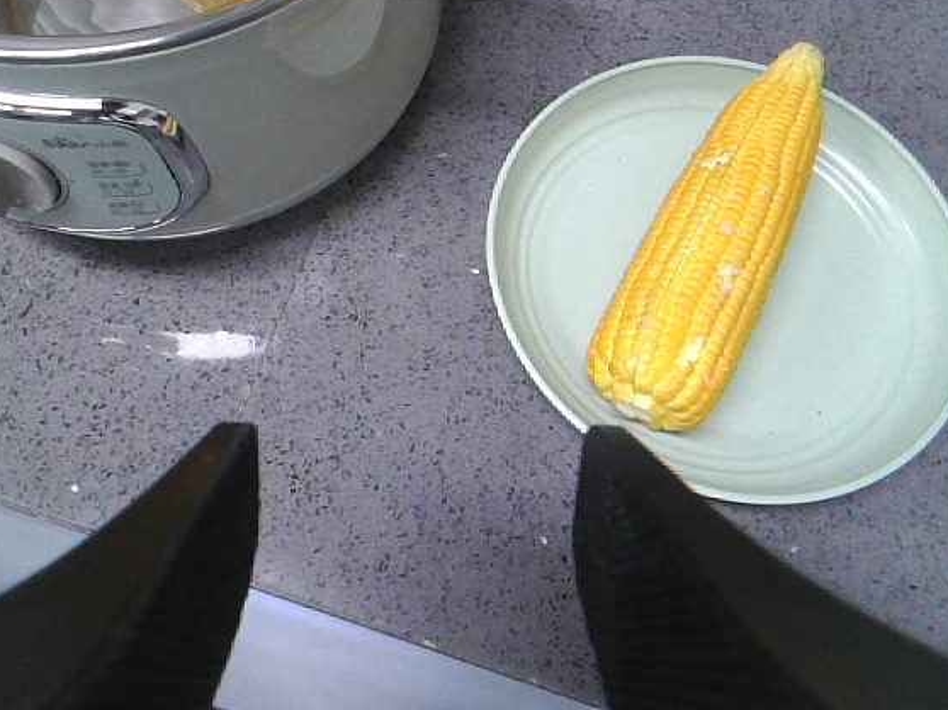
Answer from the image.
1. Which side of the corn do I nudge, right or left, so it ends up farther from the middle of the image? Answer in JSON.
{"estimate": "left"}
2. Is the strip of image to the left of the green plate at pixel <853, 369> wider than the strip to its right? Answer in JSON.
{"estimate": "yes"}
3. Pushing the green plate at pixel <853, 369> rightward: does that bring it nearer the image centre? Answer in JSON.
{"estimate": "no"}
